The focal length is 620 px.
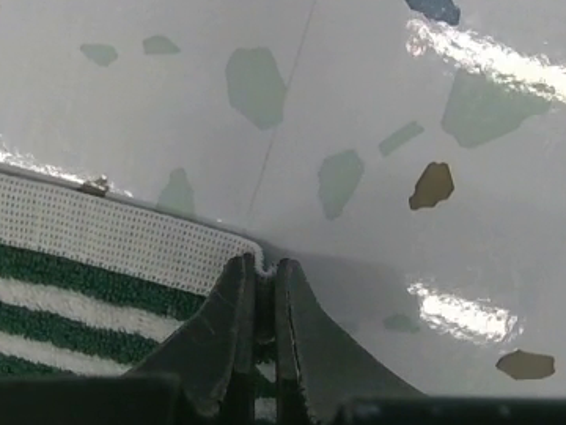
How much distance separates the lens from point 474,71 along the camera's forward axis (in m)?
0.135

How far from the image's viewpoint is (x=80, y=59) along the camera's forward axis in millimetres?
141

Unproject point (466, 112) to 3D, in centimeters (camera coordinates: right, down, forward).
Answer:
(4.1, -2.2, 13.8)

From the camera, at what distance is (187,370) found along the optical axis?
0.082 metres

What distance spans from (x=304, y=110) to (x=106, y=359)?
0.265 feet

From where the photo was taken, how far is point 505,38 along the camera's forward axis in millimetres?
133

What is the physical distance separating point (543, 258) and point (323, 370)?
0.086m

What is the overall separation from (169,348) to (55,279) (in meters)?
0.073

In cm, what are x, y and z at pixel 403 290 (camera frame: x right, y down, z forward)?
(2.9, 1.9, 15.2)

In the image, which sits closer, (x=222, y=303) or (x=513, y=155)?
(x=222, y=303)

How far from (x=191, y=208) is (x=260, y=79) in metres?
0.035

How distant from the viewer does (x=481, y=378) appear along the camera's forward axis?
157 mm

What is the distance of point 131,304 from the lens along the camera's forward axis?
0.152 meters

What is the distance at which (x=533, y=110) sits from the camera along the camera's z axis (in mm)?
137

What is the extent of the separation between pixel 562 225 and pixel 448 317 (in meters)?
0.034

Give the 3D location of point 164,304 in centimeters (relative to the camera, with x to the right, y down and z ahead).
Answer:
(-2.9, 2.3, 15.2)

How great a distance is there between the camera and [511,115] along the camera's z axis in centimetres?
13.7

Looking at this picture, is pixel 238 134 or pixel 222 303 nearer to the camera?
pixel 222 303

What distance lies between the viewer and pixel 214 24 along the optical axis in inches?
5.37

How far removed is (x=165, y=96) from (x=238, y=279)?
0.047 metres

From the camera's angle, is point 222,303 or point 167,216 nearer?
point 222,303
